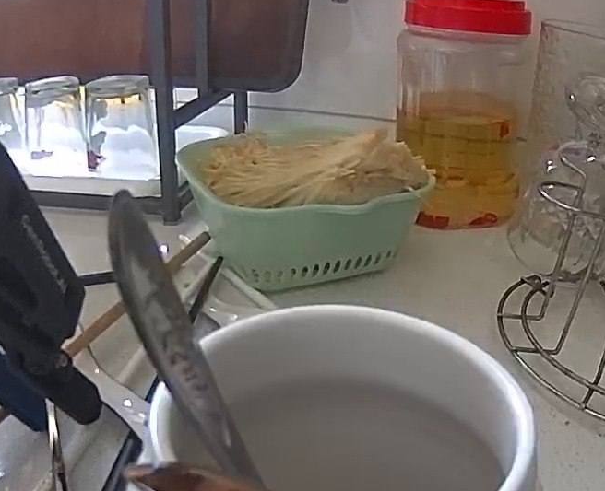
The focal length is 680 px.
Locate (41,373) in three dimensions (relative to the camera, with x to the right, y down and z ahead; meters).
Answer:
(-0.099, 0.046, 0.242)

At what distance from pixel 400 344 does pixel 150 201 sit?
1.274 ft

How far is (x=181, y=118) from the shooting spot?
1.578ft

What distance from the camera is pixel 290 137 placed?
0.477m

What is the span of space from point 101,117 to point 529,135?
334mm

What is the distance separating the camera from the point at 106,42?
21.41 inches

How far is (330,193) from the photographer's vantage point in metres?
0.355

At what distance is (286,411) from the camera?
129 millimetres

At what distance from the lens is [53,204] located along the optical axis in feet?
1.678

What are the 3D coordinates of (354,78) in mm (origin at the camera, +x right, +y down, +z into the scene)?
(44, -145, 576)

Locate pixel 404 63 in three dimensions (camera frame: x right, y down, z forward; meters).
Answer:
(0.073, -0.135, 0.483)

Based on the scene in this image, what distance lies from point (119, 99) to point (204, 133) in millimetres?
108

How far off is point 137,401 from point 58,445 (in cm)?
4.2

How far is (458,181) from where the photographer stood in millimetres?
481

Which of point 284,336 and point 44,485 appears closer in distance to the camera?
point 284,336

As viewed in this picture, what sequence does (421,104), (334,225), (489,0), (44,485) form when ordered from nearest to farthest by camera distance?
1. (44,485)
2. (334,225)
3. (489,0)
4. (421,104)

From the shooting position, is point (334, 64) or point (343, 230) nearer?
point (343, 230)

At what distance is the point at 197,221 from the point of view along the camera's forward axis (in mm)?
490

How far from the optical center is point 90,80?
557mm

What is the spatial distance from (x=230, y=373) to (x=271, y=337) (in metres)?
0.010

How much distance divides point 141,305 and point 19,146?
552mm

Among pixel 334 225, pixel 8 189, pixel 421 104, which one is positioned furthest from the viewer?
pixel 421 104

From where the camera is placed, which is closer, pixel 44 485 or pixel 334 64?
pixel 44 485
